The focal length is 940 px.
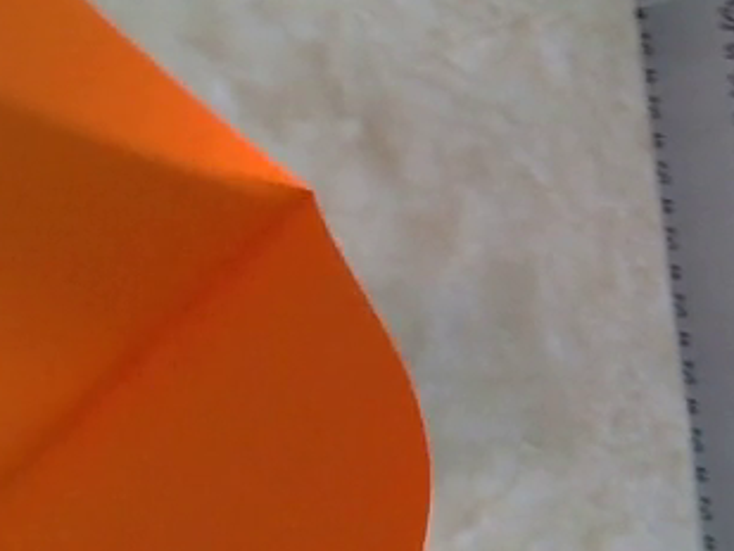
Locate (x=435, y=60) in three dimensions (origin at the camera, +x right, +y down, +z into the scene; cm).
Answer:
(3.9, -12.0, 52.7)

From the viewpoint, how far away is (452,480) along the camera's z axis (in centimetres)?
48.0

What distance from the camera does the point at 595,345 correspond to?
618 millimetres

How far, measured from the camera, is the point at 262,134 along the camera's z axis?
1.372 ft

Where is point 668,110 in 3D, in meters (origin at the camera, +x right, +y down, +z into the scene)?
(0.268, -0.146, 0.825)

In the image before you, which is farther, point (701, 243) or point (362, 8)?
point (701, 243)

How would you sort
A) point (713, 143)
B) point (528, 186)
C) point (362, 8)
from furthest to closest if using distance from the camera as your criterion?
point (713, 143)
point (528, 186)
point (362, 8)

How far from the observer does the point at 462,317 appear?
1.675 feet

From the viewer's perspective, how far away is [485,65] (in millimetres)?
567

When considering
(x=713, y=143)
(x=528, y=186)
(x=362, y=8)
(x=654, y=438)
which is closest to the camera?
(x=362, y=8)

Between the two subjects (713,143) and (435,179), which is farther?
(713,143)

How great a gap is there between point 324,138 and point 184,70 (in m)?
0.083

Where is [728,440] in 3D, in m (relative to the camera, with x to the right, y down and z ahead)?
(0.310, 0.141, 0.782)

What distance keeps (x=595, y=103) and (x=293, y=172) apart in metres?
0.320

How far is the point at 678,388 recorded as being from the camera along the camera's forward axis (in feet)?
2.324

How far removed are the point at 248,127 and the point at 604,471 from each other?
0.342m

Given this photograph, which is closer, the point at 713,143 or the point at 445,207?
the point at 445,207

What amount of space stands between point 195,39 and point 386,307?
0.155 metres

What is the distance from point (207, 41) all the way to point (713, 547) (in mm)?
628

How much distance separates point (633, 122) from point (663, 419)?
0.228 m

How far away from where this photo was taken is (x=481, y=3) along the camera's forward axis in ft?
1.887

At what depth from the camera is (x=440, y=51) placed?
53.3cm

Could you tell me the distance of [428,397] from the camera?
1.566 feet
